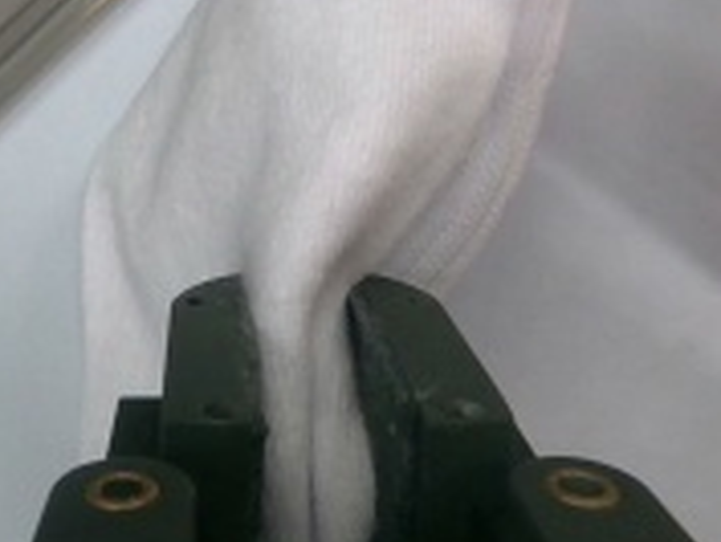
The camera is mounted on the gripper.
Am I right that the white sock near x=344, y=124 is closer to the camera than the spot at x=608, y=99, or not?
yes
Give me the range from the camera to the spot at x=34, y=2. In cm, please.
Close to 17.3 cm.
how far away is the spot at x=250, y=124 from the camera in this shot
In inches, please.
4.3 in.
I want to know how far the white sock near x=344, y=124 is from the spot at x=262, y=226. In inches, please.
Somewhere around 0.6 in.
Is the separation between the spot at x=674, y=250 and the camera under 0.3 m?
yes
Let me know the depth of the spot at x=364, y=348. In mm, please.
Maybe 95 mm.
